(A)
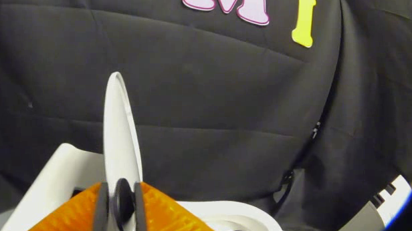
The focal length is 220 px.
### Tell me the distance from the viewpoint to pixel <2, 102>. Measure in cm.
46.7

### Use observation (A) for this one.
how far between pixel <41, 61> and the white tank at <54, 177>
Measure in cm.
41.7

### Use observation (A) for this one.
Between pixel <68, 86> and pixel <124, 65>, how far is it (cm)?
19.0

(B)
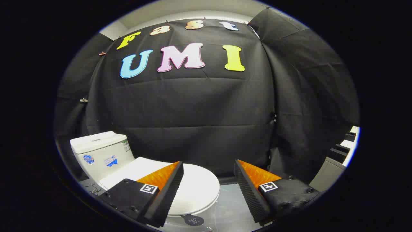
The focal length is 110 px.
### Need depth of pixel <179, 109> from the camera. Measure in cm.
69.2

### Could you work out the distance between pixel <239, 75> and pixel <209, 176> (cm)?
77.6

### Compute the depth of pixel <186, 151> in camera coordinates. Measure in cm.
72.0

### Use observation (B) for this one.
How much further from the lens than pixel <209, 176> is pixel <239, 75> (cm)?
36.0

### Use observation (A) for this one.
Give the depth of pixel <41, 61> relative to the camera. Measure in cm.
48.4

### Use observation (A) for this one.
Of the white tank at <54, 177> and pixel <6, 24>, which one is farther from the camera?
pixel <6, 24>

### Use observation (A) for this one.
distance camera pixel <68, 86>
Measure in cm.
55.2

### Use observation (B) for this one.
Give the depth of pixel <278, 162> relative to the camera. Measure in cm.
70.6

